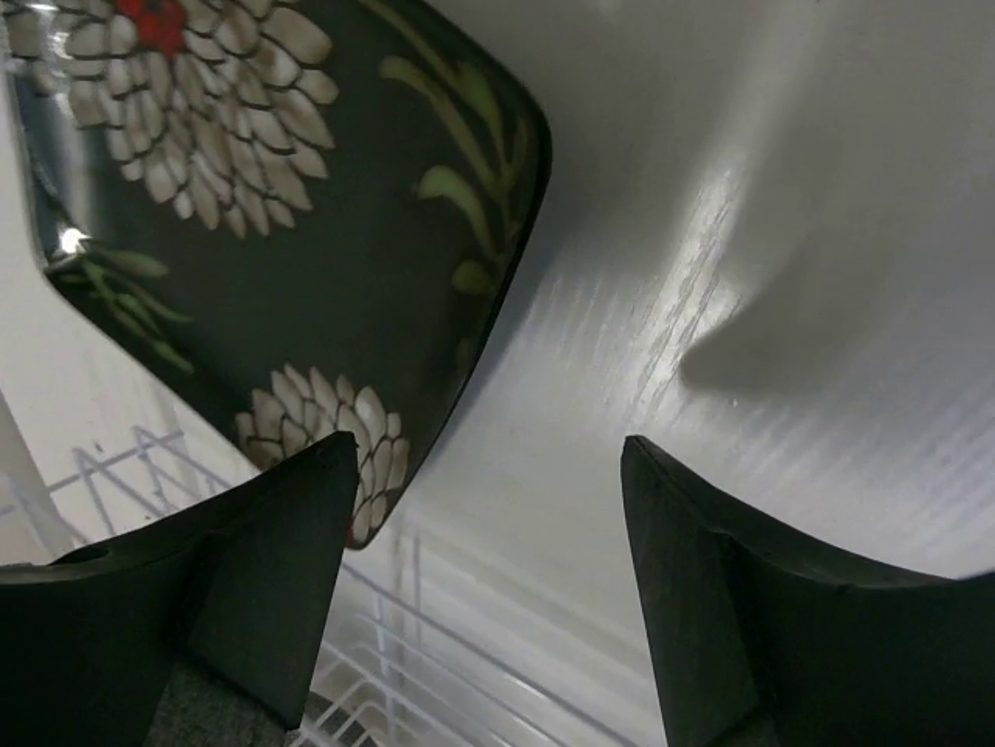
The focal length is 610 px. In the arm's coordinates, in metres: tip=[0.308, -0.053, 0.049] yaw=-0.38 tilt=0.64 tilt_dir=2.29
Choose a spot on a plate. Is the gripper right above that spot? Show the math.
Plate: at (285, 190)
Where the gripper would land: (561, 376)
Gap right in the picture ≈ -0.092 m
Gap up in the picture ≈ 0.041 m
Picture right, in the arm's axes = (cos(yaw), sin(yaw)) = (cos(-0.38), sin(-0.38)) = (0.929, -0.371)
Picture up, in the arm's axes = (-sin(yaw), cos(yaw)) = (0.371, 0.929)
Move = gap right × picture right + gap up × picture up = -0.092 × (0.929, -0.371) + 0.041 × (0.371, 0.929) = (-0.070, 0.072) m
Target = tip + move = (0.308, -0.053) + (-0.070, 0.072) = (0.238, 0.019) m
Length of the move = √((-0.070)² + 0.072²) = 0.100 m
Lined up (within 0.02 m)? 0.100 ≥ 0.02, so no
